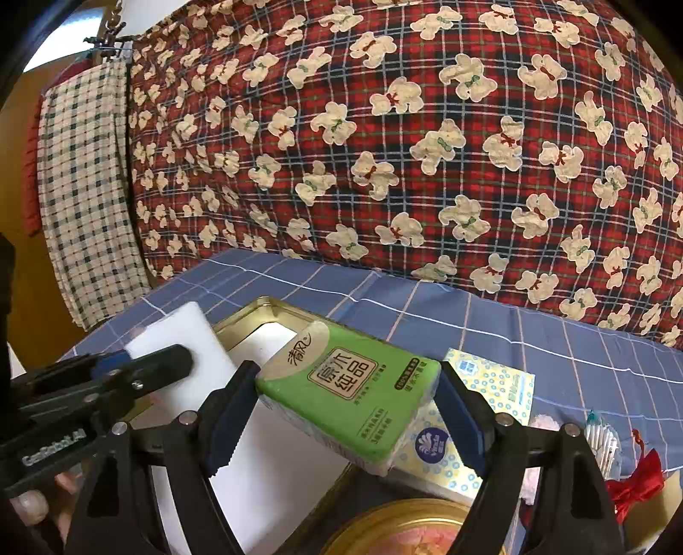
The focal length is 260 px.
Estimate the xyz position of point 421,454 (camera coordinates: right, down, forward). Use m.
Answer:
(0.049, 0.102, 0.139)

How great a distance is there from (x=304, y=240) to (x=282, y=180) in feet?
0.403

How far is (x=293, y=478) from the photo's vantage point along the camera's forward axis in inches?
6.37

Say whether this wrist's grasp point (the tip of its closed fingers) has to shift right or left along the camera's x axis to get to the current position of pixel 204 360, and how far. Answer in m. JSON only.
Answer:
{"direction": "left", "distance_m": 0.080}

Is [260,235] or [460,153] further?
[260,235]

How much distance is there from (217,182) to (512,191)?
0.561 metres

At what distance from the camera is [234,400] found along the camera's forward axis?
3.25 inches

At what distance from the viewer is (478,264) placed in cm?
36.7

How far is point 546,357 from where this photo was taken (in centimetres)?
26.2

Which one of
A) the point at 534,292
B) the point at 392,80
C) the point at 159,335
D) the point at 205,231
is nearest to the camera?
the point at 159,335

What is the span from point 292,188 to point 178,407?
1.276 ft

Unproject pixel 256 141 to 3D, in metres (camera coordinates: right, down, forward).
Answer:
(-0.157, -0.273, 0.393)

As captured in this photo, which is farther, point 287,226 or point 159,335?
point 287,226

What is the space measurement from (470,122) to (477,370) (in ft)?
0.969

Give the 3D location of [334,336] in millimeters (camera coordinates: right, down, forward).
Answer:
(-4, 19, 118)

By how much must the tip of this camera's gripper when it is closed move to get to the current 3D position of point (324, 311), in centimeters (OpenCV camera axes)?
(-3.0, -1.3, 23.6)

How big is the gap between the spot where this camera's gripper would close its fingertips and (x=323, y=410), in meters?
0.044

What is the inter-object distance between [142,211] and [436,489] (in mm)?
1000

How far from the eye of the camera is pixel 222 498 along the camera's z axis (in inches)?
5.50

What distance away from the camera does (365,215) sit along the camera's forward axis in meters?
0.396

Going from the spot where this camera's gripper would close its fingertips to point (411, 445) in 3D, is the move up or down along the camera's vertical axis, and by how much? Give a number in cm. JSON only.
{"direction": "down", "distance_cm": 6.2}

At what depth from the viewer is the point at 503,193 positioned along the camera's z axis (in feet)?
0.953

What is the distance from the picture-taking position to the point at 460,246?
36.1 centimetres

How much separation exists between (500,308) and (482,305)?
3.3 centimetres

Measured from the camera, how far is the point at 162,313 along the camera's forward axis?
14.13 inches

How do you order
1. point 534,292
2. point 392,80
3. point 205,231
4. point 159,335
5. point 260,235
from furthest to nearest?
1. point 205,231
2. point 260,235
3. point 534,292
4. point 392,80
5. point 159,335

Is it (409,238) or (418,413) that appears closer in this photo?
(418,413)
